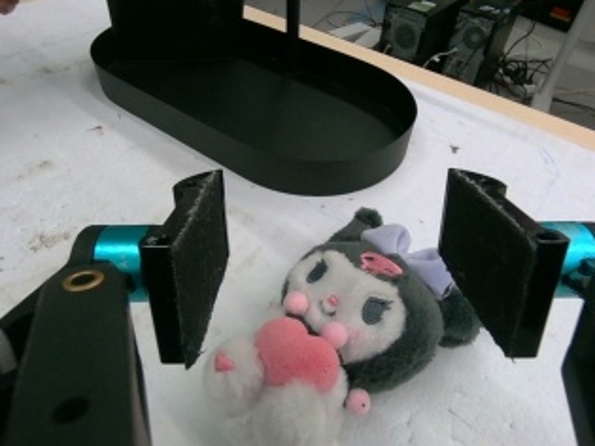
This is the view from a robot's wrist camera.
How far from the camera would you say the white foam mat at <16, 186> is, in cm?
26.8 cm
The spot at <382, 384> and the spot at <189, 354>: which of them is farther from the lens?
The spot at <382, 384>
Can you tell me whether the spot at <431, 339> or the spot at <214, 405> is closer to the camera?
The spot at <214, 405>
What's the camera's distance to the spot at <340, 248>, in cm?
17.9 cm
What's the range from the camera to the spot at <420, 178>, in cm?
29.1 cm
